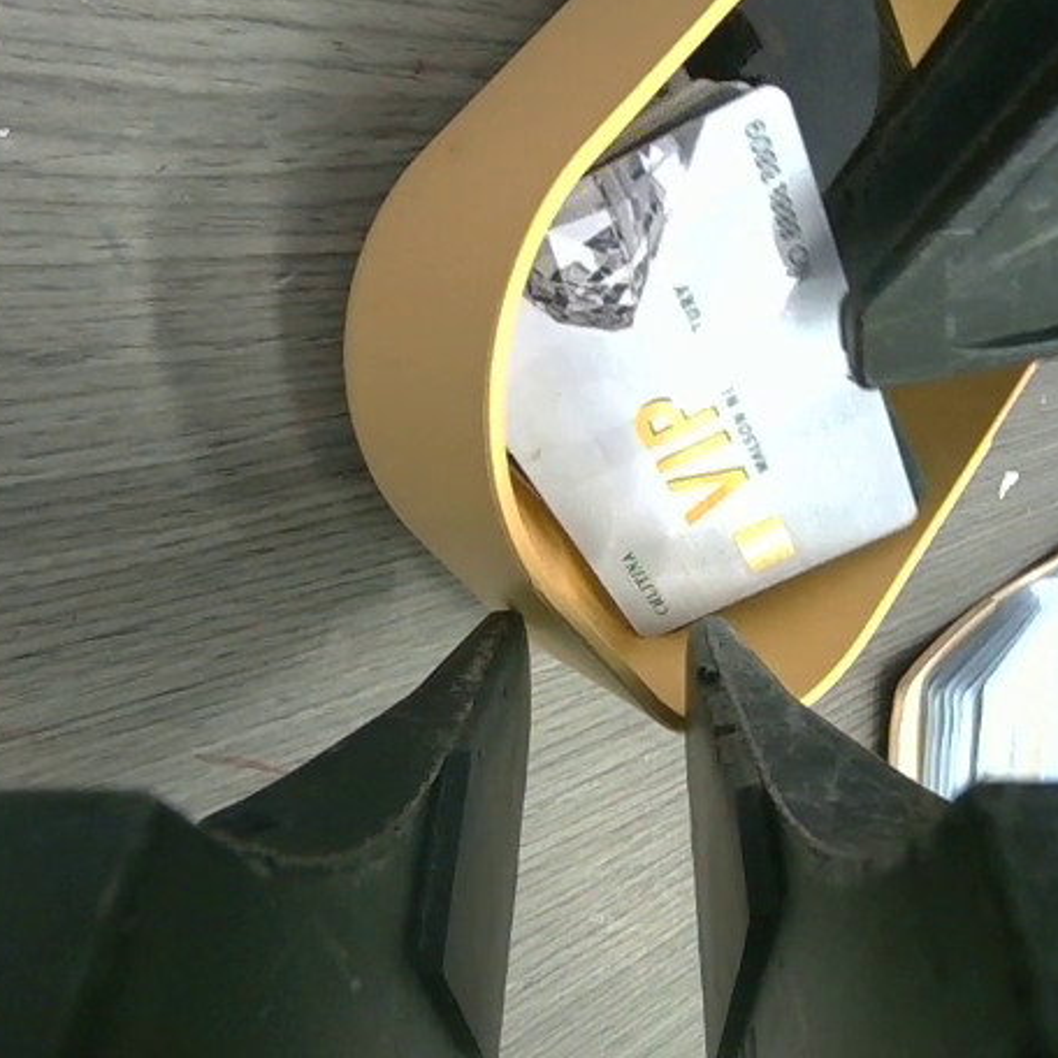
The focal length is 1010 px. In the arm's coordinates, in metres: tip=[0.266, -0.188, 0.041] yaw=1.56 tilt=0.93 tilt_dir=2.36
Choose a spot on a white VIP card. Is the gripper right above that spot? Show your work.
White VIP card: pixel (713, 409)
Spot straight below the gripper: (600, 627)
Offset right in the picture ~ 0.016 m
Offset up in the picture ~ 0.032 m
Picture right, in the arm's axes = (cos(yaw), sin(yaw)) = (cos(1.56), sin(1.56)) = (0.011, 1.000)
Picture up, in the arm's axes = (-sin(yaw), cos(yaw)) = (-1.000, 0.011)
Move = offset right * picture right + offset up * picture up = 0.016 * (0.011, 1.000) + 0.032 * (-1.000, 0.011) = (-0.032, 0.016) m
Goal = tip + move = (0.266, -0.188) + (-0.032, 0.016) = (0.234, -0.172) m
Length of the move = sqrt((-0.032)**2 + 0.016**2) = 0.036 m
Lined up (within 0.02 m)? 0.036 >= 0.02, so no
